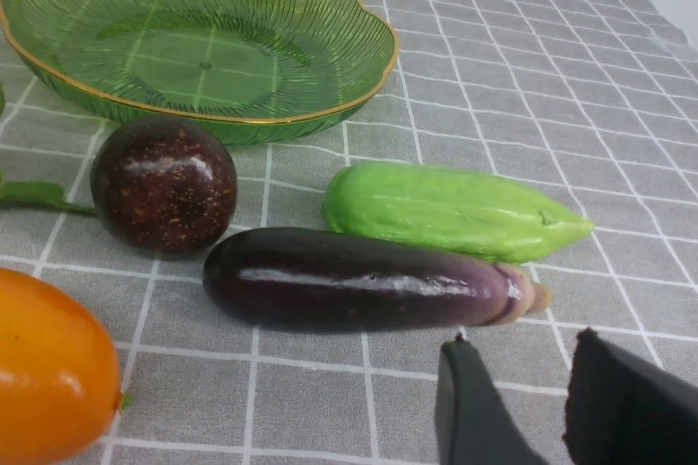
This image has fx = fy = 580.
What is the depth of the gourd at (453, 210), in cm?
29.1
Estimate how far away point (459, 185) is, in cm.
28.1
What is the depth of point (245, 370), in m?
0.239
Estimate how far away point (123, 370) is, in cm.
23.0
